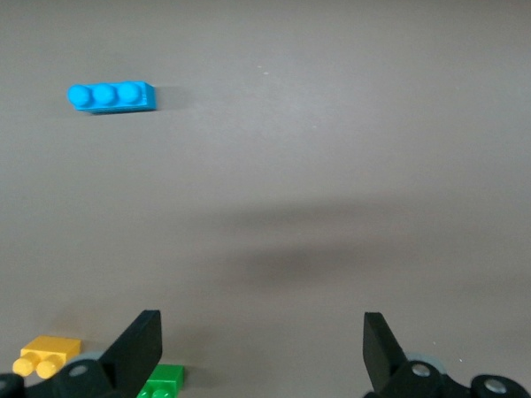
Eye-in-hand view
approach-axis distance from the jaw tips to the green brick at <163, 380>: 12 inches.
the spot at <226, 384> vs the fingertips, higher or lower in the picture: Lower.
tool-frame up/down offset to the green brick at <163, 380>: Down: 10 inches.
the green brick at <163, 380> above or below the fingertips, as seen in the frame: Below.
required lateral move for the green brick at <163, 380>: Left.
